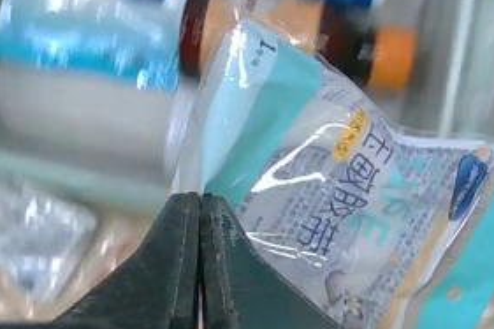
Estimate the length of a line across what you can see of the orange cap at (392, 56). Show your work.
True size ≈ 2.6 cm
Endpoints: (387, 88), (398, 27)
Apparent size = √((398 - 387)² + (88 - 27)²) = 62 px
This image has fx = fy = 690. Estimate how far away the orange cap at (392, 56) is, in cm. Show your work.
Depth = focal length · true size / apparent size = 690 · 2.6 / 62 = 28.9 cm
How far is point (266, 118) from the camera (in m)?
0.150
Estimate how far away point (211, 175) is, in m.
0.149
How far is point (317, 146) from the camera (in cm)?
15.3
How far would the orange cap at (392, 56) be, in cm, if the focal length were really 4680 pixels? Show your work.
Depth = focal length · true size / apparent size = 4680 · 2.6 / 62 = 196.3 cm
